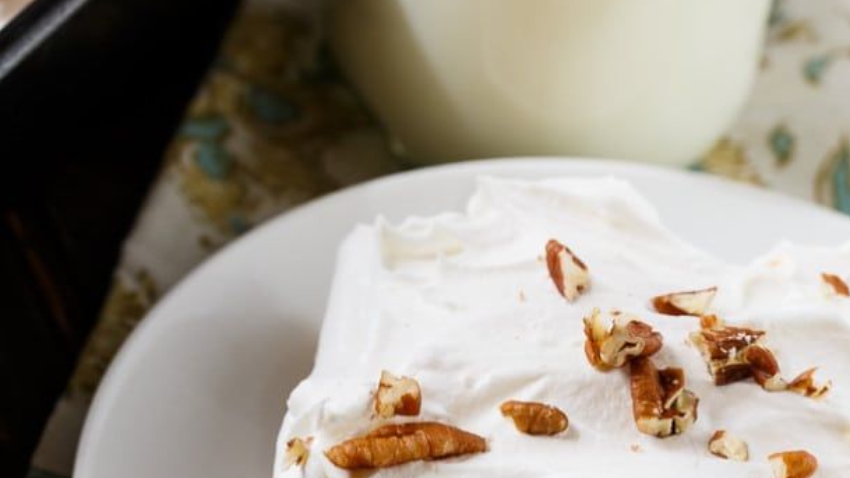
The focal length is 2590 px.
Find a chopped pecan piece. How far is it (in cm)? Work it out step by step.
Location: (405, 445)
Opposite edges: (325, 453), (480, 436)
Span in pixels = √((480 - 325)² + (453 - 436)²) = 156 px
Real span ≈ 1.9 cm
Depth = focal length · real span / span in pixels = 2590 · 1.9 / 156 = 31.5 cm
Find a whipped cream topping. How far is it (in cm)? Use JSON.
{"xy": [605, 464], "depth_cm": 31.5}
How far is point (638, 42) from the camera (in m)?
0.390
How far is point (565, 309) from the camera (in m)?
0.332
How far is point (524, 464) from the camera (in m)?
0.314
